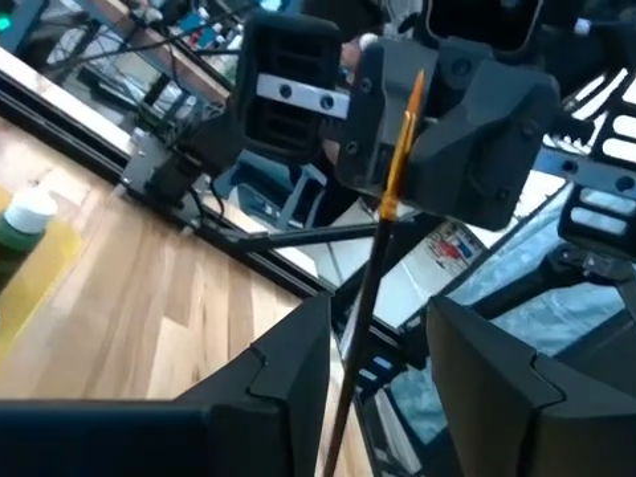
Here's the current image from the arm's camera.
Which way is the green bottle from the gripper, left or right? Left.
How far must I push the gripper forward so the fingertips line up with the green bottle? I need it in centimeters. About 19.9 centimeters.
